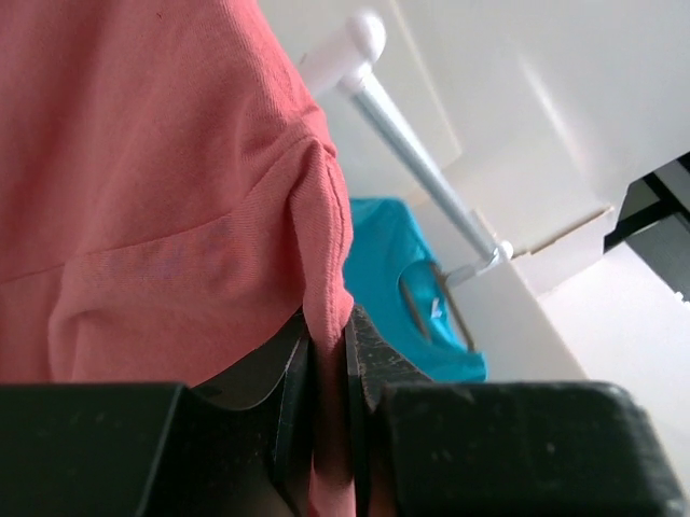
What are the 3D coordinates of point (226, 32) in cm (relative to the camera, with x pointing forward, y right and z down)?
(13.6, -3.9, -7.6)

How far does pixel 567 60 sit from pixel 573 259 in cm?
114.4

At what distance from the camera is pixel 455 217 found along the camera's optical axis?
0.49 metres

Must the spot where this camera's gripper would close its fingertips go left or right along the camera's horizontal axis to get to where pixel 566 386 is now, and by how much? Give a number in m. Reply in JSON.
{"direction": "right", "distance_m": 0.024}

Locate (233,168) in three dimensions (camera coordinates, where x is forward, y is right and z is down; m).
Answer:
(0.146, -0.040, -0.033)

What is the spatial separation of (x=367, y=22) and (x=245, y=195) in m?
0.16

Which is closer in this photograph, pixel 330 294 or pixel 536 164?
pixel 330 294

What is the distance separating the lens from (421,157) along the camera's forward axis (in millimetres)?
371

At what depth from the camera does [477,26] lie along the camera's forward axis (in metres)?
0.63

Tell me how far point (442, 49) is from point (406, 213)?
0.26m

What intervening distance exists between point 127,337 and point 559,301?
1980mm

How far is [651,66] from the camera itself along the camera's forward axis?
88.5cm

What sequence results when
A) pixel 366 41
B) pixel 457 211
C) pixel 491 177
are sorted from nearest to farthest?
pixel 366 41 < pixel 457 211 < pixel 491 177

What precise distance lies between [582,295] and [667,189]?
237.7 centimetres

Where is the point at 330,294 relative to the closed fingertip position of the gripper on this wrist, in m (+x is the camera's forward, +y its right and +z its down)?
(-0.032, 0.001, -0.008)

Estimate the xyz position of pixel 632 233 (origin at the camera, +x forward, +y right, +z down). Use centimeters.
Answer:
(345.1, 235.0, -26.0)

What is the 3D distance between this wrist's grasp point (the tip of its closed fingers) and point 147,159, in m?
0.09

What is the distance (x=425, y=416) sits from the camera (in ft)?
0.10

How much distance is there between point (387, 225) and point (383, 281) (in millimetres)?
94

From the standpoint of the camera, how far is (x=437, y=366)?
0.61 metres

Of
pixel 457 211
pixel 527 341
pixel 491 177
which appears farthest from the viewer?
pixel 491 177

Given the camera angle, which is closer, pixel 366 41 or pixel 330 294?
pixel 330 294

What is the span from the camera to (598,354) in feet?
5.60

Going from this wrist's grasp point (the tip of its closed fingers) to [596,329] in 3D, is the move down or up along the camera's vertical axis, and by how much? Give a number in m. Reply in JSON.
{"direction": "down", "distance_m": 0.254}

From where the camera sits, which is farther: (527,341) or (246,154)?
(527,341)

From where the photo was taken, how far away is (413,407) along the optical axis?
0.106 feet

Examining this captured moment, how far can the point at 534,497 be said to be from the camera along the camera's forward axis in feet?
0.09
